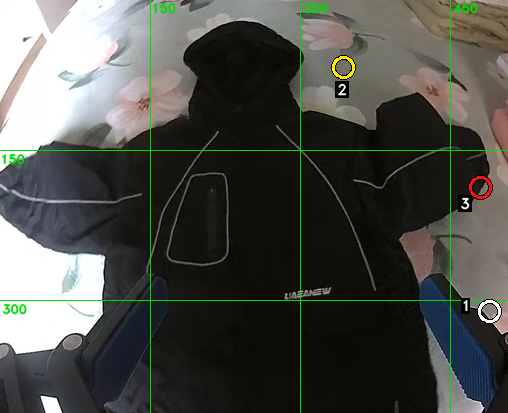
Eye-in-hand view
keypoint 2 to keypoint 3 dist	17.7 inches.
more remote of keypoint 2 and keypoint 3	Keypoint 2.
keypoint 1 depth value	17.4 inches.
